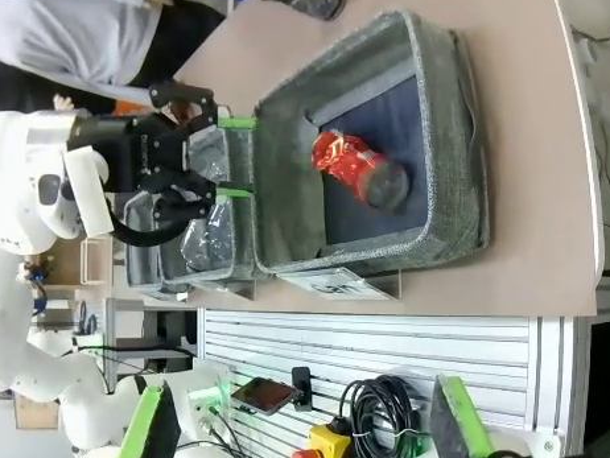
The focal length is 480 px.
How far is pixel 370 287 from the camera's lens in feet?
1.556

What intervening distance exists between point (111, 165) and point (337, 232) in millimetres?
280

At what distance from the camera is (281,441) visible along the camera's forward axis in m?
0.910

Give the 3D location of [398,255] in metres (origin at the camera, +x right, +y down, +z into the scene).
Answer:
(0.078, 0.021, 0.395)

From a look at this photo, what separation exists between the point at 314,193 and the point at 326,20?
9.67 inches

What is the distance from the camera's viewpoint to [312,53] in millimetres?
660

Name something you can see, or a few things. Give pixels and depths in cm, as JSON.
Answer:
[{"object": "basket", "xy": [450, 100], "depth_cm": 38.8}, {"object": "red can", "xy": [351, 166], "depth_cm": 50.8}]

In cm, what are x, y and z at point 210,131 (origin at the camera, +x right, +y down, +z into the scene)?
(-14.0, -14.8, 70.2)

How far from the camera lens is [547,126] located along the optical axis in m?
0.366

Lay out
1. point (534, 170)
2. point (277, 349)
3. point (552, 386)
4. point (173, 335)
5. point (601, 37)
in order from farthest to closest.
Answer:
1. point (173, 335)
2. point (601, 37)
3. point (277, 349)
4. point (552, 386)
5. point (534, 170)

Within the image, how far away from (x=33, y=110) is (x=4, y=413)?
4.542 m

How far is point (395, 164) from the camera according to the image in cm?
49.3

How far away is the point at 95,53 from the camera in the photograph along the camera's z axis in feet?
3.903

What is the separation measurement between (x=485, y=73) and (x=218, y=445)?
1.013 m

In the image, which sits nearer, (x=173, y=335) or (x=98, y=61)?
(x=98, y=61)

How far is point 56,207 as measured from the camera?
1.312ft

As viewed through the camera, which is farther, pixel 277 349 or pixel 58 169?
pixel 277 349

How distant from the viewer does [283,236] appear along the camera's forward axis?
60.6cm
